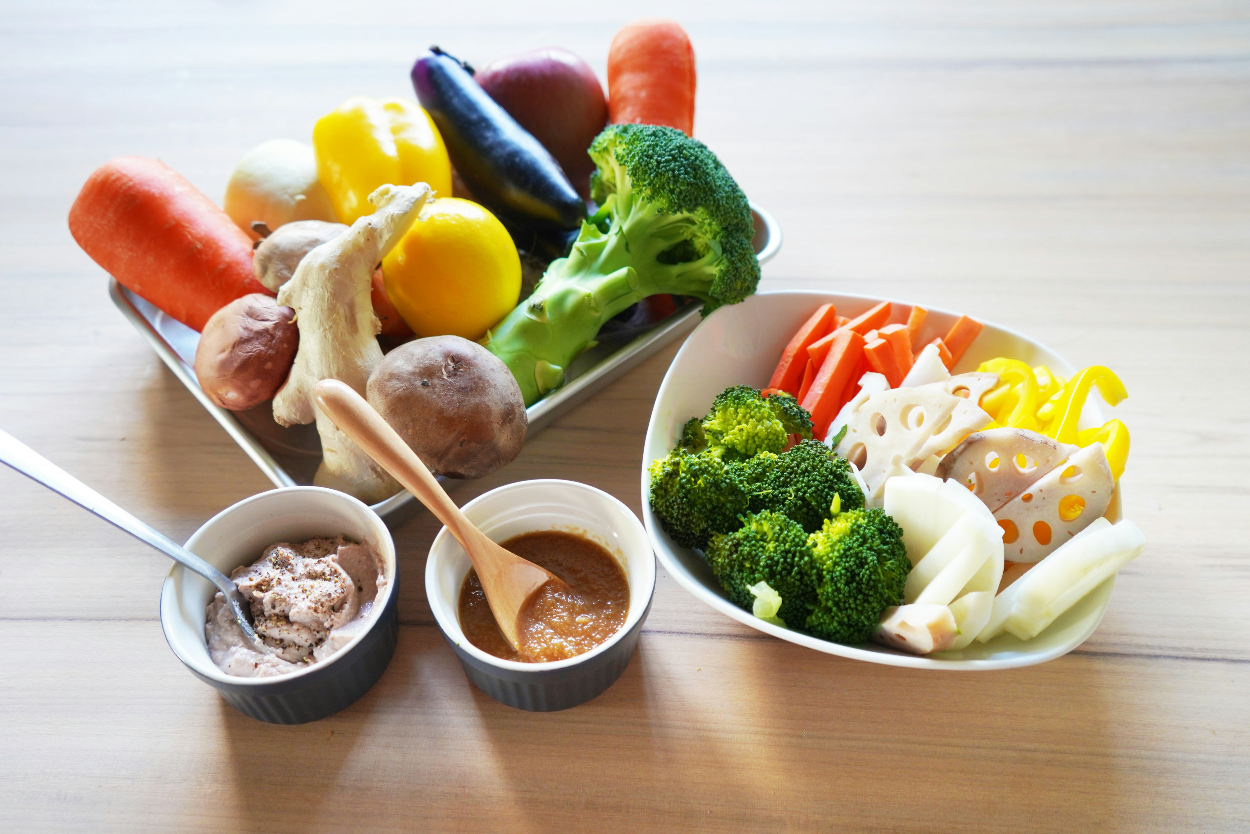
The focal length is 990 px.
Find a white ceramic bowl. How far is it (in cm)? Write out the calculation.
Location: (751, 363)
Opposite edges: (684, 348), (1078, 644)
Size in pixels = √((1078 - 684)² + (644 - 348)²) = 493 px
Actual size ≈ 19.5 cm
Distance from the camera = focal length × actual size / size in pixels = 990 × 19.5 / 493 = 39.2 cm
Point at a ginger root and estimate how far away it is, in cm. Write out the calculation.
Location: (344, 333)
Opposite edges: (321, 485), (369, 195)
Size in pixels = √((369 - 321)² + (485 - 195)²) = 294 px
Actual size ≈ 11.0 cm
Distance from the camera = focal length × actual size / size in pixels = 990 × 11.0 / 294 = 37.0 cm
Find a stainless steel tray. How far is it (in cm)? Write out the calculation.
Location: (304, 443)
Opposite edges: (204, 403), (779, 248)
Size in pixels = √((779 - 204)² + (403 - 248)²) = 596 px
Actual size ≈ 24.5 cm
Distance from the camera = focal length × actual size / size in pixels = 990 × 24.5 / 596 = 40.7 cm
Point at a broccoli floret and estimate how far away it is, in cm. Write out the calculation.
Location: (632, 250)
Opposite edges: (510, 368), (723, 165)
Size in pixels = √((723 - 510)² + (368 - 165)²) = 294 px
Actual size ≈ 12.2 cm
Distance from the camera = focal length × actual size / size in pixels = 990 × 12.2 / 294 = 41.1 cm
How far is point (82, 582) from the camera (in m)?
0.371
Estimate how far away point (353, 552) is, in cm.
33.6
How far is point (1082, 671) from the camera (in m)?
0.347
